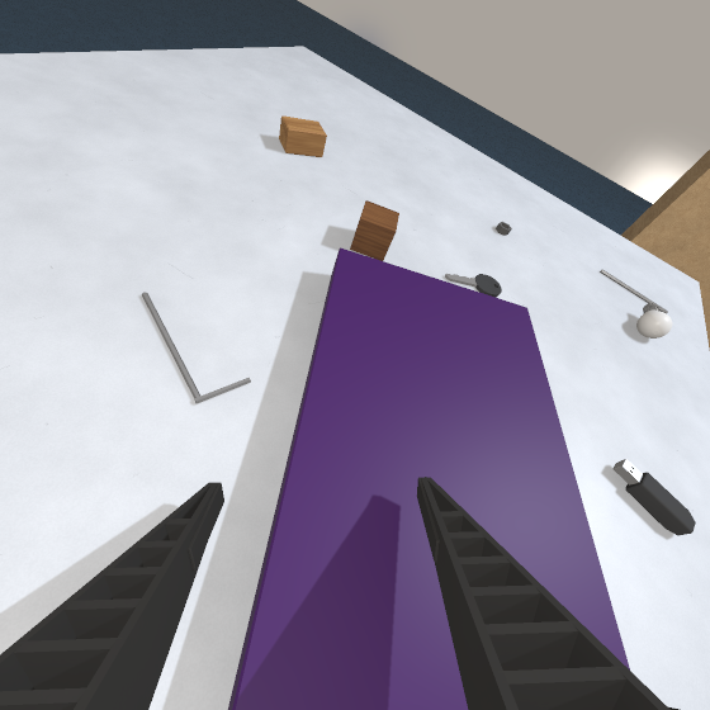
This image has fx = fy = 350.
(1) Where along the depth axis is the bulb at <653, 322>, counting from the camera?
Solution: 30.6 cm
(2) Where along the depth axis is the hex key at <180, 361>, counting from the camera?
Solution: 17.4 cm
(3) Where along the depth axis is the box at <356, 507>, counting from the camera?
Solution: 13.6 cm
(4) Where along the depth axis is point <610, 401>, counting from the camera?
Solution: 25.5 cm
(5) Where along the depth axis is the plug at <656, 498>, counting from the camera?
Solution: 19.9 cm
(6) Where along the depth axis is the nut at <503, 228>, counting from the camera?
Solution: 35.5 cm
